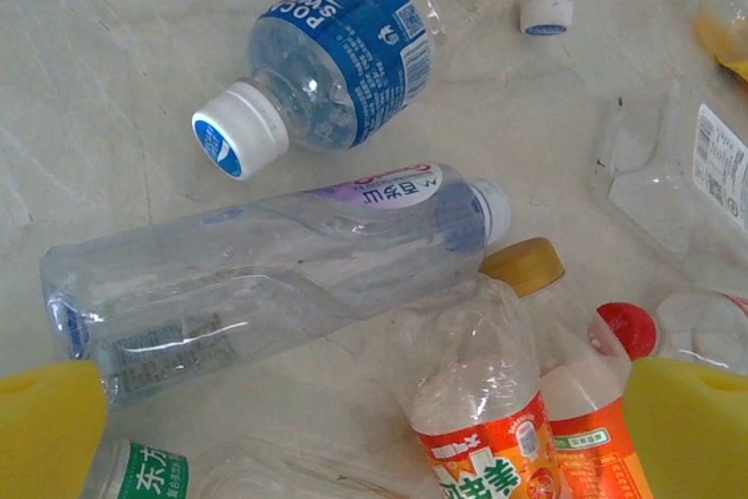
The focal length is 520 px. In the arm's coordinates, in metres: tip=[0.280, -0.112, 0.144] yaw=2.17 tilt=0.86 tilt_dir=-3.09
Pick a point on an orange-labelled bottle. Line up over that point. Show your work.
Orange-labelled bottle: at (486, 429)
Spot straight below the gripper: (225, 361)
Gap right in the image ≈ 0.101 m
Gap up in the image ≈ -0.029 m
Image right, in the arm's axes = (cos(yaw), sin(yaw)) = (cos(2.17), sin(2.17)) = (-0.564, 0.826)
Image up, in the arm's axes = (-sin(yaw), cos(yaw)) = (-0.826, -0.564)
Move = gap right × image right + gap up × image up = 0.101 × (-0.564, 0.826) + (-0.029) × (-0.826, -0.564) = (-0.033, 0.100) m
New position = tip + move = (0.280, -0.112) + (-0.033, 0.100) = (0.247, -0.012) m
Distance to move = √((-0.033)² + 0.100²) = 0.105 m
Lined up already (within 0.02 m)? 0.105 ≥ 0.02, so no
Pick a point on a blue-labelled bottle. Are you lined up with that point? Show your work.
Blue-labelled bottle: at (342, 50)
Spot straight below the gripper: (225, 361)
Gap right in the image ≈ 0.029 m
Gap up in the image ≈ 0.103 m
Image right, in the arm's axes = (cos(yaw), sin(yaw)) = (cos(2.17), sin(2.17)) = (-0.564, 0.826)
Image up, in the arm's axes = (-sin(yaw), cos(yaw)) = (-0.826, -0.564)
Move = gap right × image right + gap up × image up = 0.029 × (-0.564, 0.826) + 0.103 × (-0.826, -0.564) = (-0.101, -0.034) m
New position = tip + move = (0.280, -0.112) + (-0.101, -0.034) = (0.179, -0.146) m
Distance to move = √((-0.101)² + (-0.034)²) = 0.107 m
Lined up (within 0.02 m)? 0.107 ≥ 0.02, so no
